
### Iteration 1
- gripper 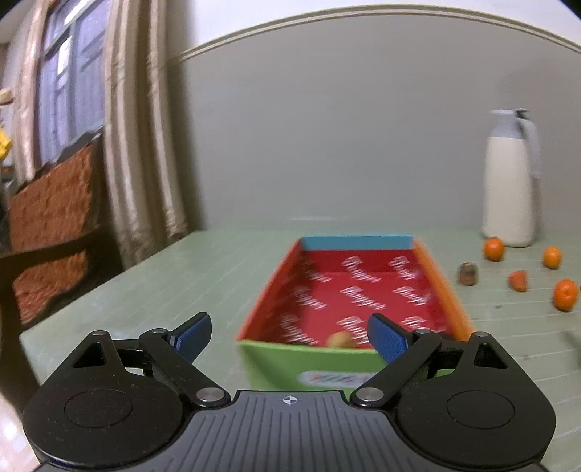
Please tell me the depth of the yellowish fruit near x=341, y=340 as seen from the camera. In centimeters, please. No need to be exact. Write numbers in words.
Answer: Twenty-two centimetres
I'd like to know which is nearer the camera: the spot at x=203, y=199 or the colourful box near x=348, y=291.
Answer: The colourful box near x=348, y=291
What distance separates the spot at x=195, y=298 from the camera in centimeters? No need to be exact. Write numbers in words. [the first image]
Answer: Thirty-five centimetres
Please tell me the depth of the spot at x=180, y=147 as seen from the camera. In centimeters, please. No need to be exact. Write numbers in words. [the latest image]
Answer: Seventy-one centimetres

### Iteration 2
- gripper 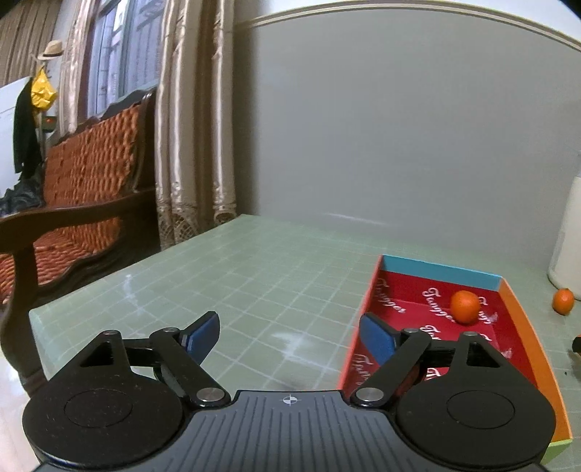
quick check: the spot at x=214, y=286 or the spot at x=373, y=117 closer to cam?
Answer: The spot at x=214, y=286
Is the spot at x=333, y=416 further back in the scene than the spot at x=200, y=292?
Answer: No
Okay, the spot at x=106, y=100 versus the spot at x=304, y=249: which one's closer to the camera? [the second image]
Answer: The spot at x=304, y=249
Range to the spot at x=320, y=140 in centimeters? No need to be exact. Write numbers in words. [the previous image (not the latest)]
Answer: Fifty-nine centimetres
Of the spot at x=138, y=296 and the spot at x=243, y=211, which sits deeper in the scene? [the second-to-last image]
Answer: The spot at x=243, y=211
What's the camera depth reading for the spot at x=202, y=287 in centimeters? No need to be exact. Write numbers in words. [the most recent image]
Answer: Thirty-four centimetres
